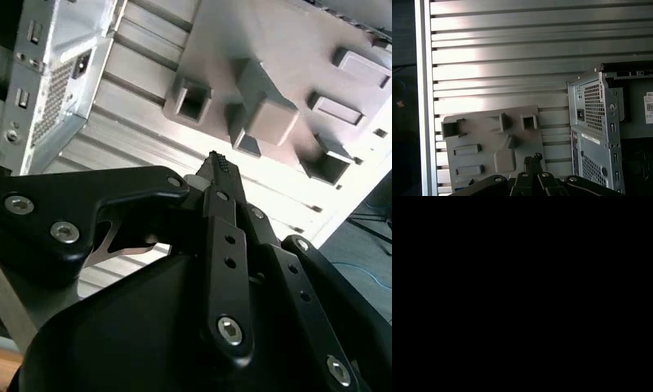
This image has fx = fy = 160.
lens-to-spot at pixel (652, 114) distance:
21.7cm
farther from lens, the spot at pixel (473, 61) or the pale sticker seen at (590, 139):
the spot at pixel (473, 61)
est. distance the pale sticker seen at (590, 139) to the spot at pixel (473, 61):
29.7cm
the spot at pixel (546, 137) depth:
37.2cm
